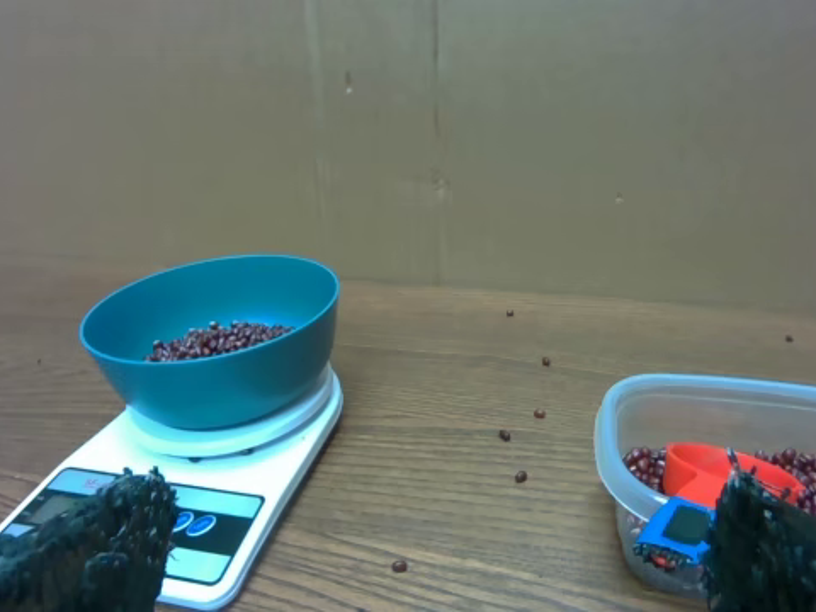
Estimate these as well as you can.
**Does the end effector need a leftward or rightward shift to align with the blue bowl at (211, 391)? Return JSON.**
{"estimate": "left"}

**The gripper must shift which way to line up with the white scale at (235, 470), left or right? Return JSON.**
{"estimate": "left"}

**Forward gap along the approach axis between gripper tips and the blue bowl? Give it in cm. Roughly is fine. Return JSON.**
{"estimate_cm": 20}

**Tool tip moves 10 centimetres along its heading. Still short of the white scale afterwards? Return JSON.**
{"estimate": true}

